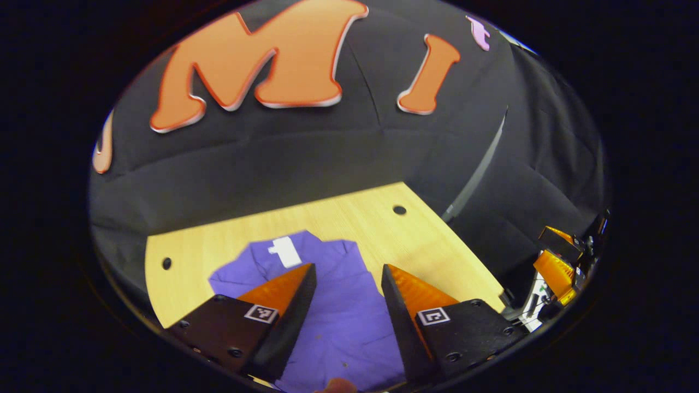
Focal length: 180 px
How far is the point at (402,320) from me, looking through this camera?
about 0.069 m
What's the depth of the point at (440,212) in this frame?
about 0.893 m
Compute the norm of the vector from the purple garment near (341,311) to the light wooden table near (420,245).
about 0.337 m
Figure out whether the white neck label near (284,250) or the point at (267,133) is nearer the camera.
the point at (267,133)
